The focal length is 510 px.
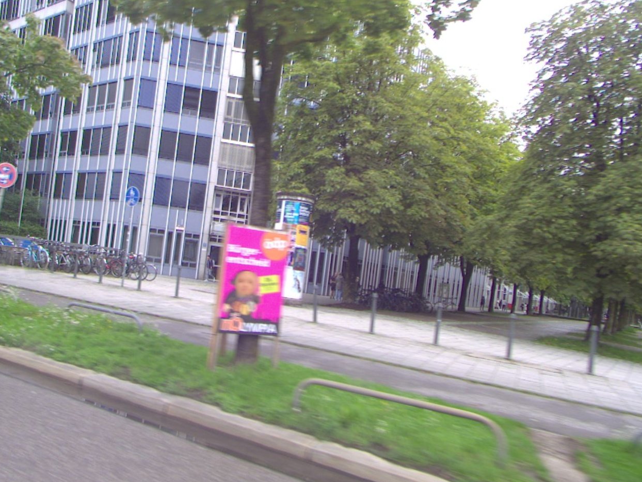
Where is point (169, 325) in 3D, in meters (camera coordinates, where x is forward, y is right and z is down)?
(9.45, -2.92, 1.56)

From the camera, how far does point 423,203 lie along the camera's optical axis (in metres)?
21.3

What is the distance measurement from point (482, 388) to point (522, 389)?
62cm

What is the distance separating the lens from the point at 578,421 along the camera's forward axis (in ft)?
21.6

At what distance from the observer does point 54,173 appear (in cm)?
3808

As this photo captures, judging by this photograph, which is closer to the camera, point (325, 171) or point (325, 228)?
point (325, 171)

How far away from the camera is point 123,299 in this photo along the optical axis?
40.6 feet

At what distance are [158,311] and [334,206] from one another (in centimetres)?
1010

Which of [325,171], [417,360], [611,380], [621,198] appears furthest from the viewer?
[325,171]

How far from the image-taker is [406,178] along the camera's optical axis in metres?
22.0

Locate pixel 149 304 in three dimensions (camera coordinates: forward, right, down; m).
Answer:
(12.16, -4.25, 1.50)

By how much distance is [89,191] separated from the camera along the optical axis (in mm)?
35346

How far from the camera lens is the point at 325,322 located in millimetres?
13320

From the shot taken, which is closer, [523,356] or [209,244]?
[523,356]

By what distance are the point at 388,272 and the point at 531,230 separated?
2621cm

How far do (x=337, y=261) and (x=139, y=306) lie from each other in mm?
26866

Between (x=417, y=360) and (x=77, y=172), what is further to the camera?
(x=77, y=172)

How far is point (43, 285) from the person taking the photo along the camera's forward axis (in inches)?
522

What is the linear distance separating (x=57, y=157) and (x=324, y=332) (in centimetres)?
3476

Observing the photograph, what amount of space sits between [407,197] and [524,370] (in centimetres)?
1302

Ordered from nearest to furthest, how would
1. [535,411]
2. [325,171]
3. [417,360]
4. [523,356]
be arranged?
[535,411], [417,360], [523,356], [325,171]

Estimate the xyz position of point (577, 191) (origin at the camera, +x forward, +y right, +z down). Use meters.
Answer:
(18.26, 8.45, -1.52)

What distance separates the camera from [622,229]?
15982 mm
